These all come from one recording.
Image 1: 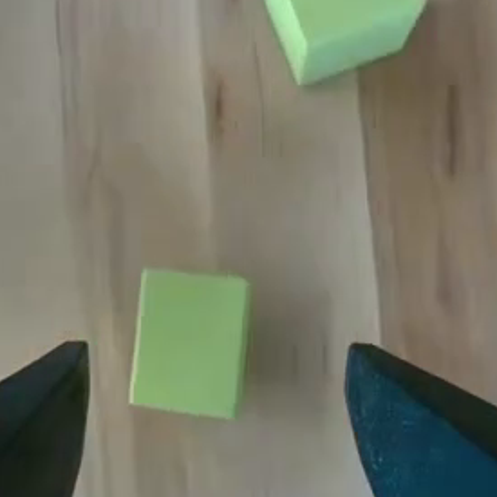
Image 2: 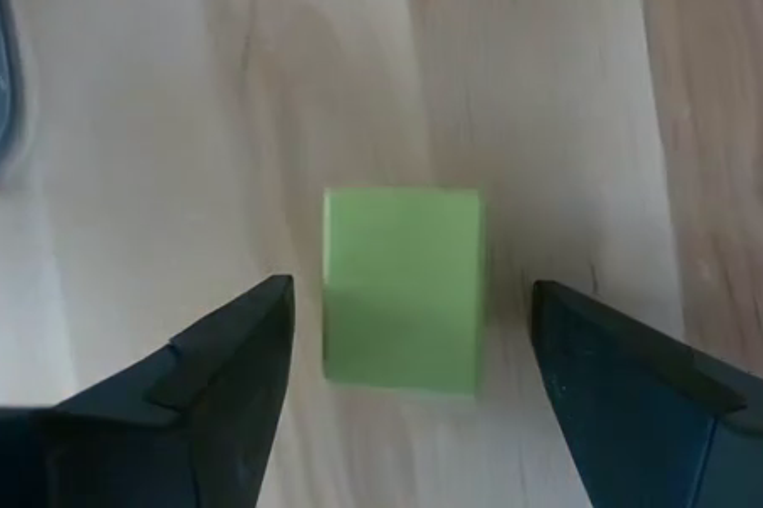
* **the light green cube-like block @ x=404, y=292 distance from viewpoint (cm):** 9.5
